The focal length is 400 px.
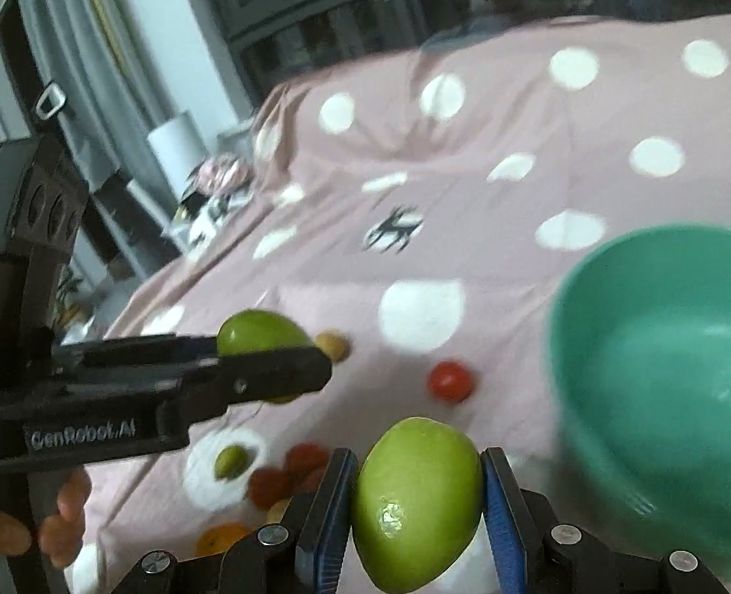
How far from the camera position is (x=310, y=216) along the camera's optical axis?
0.583 metres

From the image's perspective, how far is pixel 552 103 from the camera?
47.7cm

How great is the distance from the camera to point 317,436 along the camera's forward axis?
26.7 cm

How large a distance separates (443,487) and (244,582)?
5.4cm

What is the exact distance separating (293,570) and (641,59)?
2.109ft

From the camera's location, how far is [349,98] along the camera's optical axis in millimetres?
630

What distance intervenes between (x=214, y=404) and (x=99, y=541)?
0.745 ft

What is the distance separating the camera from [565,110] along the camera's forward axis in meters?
0.468

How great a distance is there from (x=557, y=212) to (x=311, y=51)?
3.930ft

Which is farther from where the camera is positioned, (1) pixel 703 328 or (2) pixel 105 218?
(2) pixel 105 218

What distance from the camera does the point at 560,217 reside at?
1.239 feet

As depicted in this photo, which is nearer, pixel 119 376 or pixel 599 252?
pixel 119 376

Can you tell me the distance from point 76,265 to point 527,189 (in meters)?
2.616

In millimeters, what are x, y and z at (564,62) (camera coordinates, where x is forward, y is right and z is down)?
(456, 264, -349)

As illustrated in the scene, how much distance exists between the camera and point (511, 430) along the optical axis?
0.624ft

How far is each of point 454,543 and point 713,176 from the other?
1.646 ft

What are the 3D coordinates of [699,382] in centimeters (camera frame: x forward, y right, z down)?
(17.9, 20.1, 4.5)

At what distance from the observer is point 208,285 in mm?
532

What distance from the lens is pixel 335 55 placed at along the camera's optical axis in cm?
119.9

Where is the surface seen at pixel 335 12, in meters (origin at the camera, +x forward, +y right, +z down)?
(1.087, -0.129, -0.939)

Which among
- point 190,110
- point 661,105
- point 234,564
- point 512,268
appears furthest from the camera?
point 190,110

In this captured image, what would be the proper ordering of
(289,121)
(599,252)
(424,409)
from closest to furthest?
(599,252) < (424,409) < (289,121)
